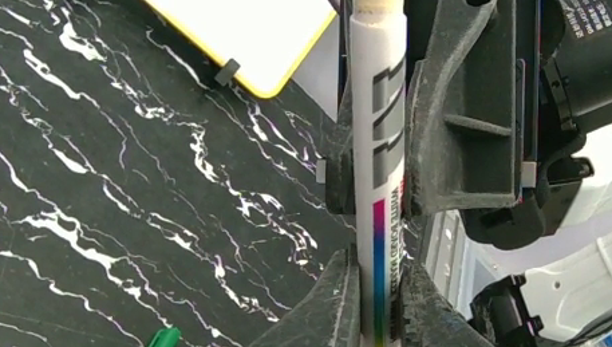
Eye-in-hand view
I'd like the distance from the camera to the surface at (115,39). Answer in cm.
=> 57.0
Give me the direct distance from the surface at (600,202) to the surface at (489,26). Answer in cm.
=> 20.1
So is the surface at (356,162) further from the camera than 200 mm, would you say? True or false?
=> false
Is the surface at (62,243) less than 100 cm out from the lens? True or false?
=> true
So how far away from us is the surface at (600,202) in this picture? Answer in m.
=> 0.330
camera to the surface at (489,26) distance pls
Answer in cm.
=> 18.1
